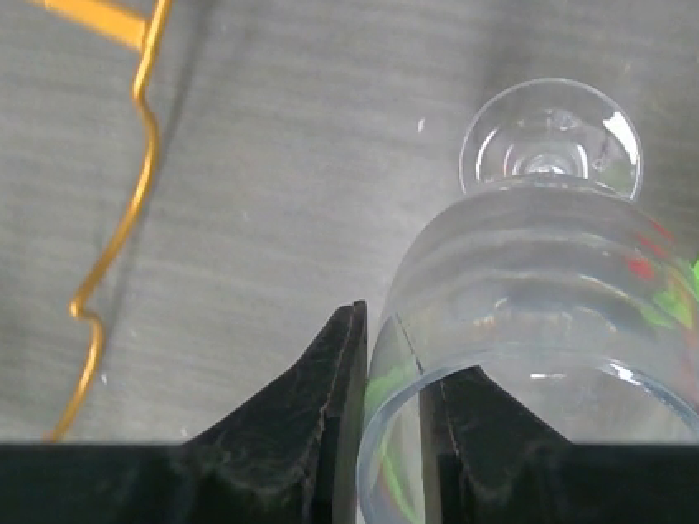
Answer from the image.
Determine whether the surface at (399, 157) or the surface at (632, 341) is closer to the camera.
(a) the surface at (399, 157) (b) the surface at (632, 341)
=> (b) the surface at (632, 341)
Determine whether the surface at (250, 17) or the surface at (190, 300) is closer to the camera.
(a) the surface at (250, 17) (b) the surface at (190, 300)
=> (a) the surface at (250, 17)
Let me know the depth of the surface at (98, 47).
(a) 12.7 inches (b) 20.2 inches
=> (a) 12.7 inches
Need depth of the surface at (95, 156) from the camera.
(a) 7.0 inches (b) 13.4 inches (c) 48.8 inches (d) 25.6 inches
=> (b) 13.4 inches
How far is the surface at (95, 156) from the surface at (190, 300)?
(a) 6.8 inches (b) 3.2 inches
=> (b) 3.2 inches
Work out how far the surface at (233, 147) is from the camera's viewpoint.
(a) 12.8 inches (b) 3.1 inches (c) 6.3 inches
=> (a) 12.8 inches
